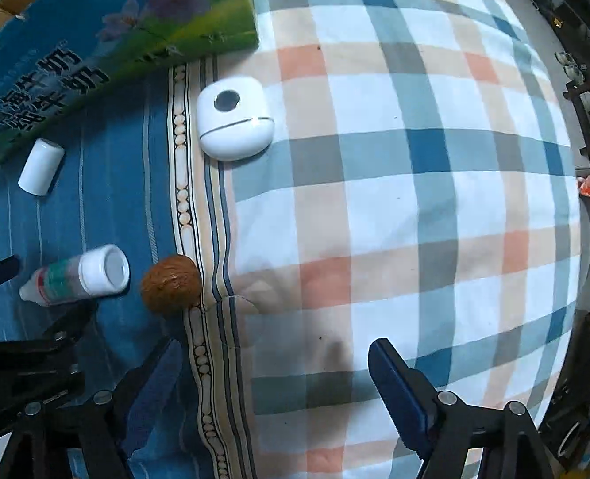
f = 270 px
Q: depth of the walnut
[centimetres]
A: The camera is 14.2 cm from the walnut.
